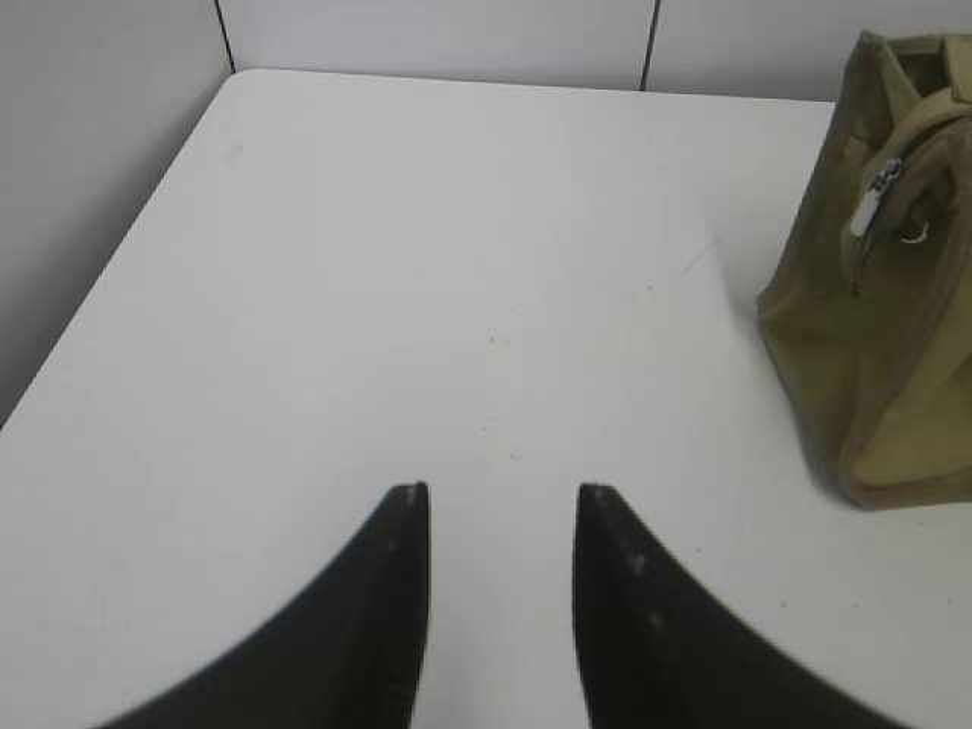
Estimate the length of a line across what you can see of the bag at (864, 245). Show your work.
Actual size ≈ 22.6 cm
Opposite edges: (864, 34), (864, 504)
Apparent size = 504 − 34 = 470 px
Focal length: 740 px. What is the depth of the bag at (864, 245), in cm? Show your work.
Depth = focal length × actual size ÷ apparent size = 740 × 22.6 ÷ 470 = 35.6 cm
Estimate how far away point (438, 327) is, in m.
0.47
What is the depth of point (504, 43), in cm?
67.1
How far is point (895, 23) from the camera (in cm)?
65.0
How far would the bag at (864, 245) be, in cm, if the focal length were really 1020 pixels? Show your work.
Depth = focal length × actual size ÷ apparent size = 1020 × 22.6 ÷ 470 = 49.0 cm
